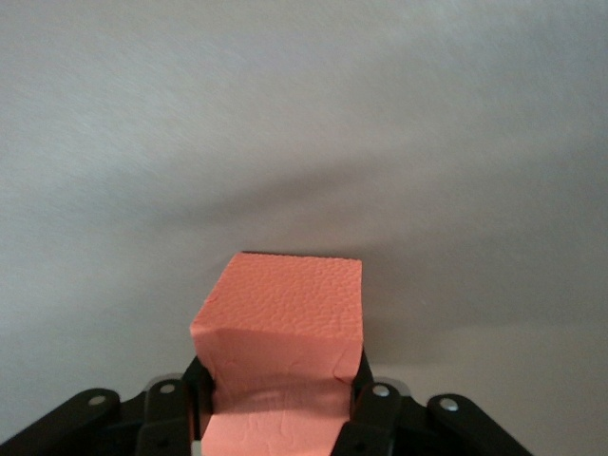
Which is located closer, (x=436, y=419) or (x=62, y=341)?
(x=436, y=419)

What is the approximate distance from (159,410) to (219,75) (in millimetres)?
122

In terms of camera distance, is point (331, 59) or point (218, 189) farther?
point (218, 189)

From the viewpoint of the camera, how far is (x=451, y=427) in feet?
0.323

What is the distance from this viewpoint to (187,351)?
0.195 m

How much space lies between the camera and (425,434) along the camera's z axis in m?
0.103

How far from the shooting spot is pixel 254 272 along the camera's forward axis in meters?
0.154

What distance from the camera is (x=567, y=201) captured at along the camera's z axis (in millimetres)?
148

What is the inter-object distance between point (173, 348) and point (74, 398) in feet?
0.285

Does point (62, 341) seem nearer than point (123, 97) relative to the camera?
No

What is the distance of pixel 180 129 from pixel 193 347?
111 mm

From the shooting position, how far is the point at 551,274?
0.159 meters

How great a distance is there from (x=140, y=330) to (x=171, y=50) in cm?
13.8

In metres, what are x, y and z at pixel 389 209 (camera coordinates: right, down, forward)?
(0.035, -0.010, 0.157)

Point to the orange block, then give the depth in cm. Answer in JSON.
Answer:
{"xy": [280, 332], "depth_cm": 12.1}

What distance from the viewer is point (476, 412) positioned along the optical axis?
0.104 m

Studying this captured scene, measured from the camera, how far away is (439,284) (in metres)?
0.166

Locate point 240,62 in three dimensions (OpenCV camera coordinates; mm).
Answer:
(-26, -67, 144)
